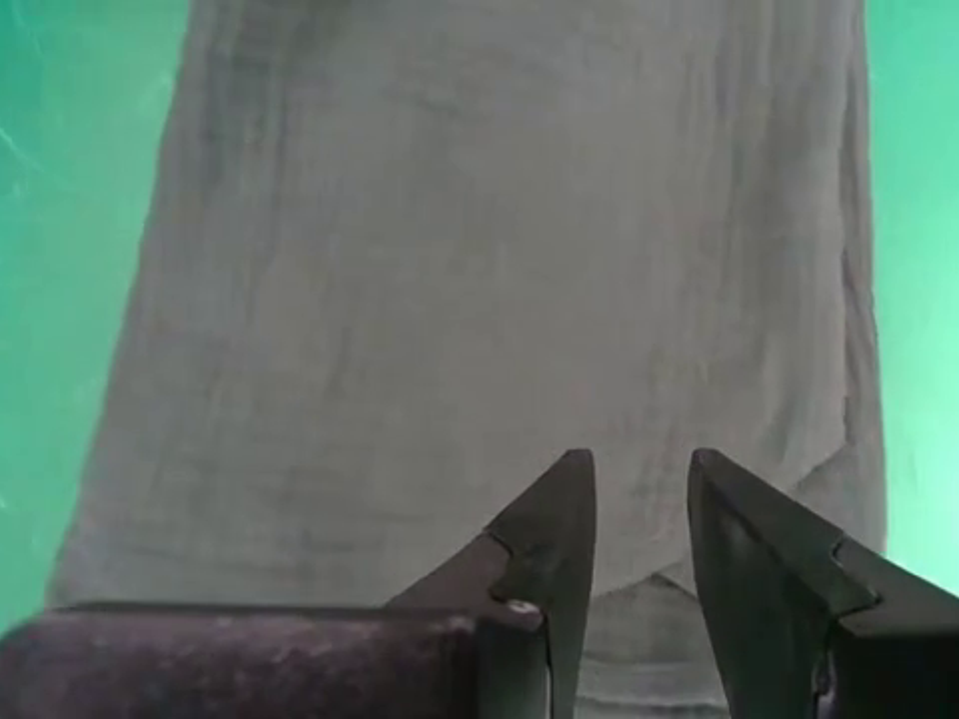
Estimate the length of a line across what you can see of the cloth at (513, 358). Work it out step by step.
Physical span ~ 21.2 cm
Opposite edges: (116, 358), (874, 358)
Span in the image = 874 - 116 = 758 px
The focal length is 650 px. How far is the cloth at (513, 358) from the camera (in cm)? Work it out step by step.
Depth = focal length * physical span / span in the image = 650 * 21.2 / 758 = 18.2 cm
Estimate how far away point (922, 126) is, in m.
0.22
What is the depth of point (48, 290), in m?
0.17
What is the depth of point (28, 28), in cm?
17.9
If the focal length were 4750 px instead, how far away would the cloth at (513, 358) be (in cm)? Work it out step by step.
Depth = focal length * physical span / span in the image = 4750 * 21.2 / 758 = 132.8 cm
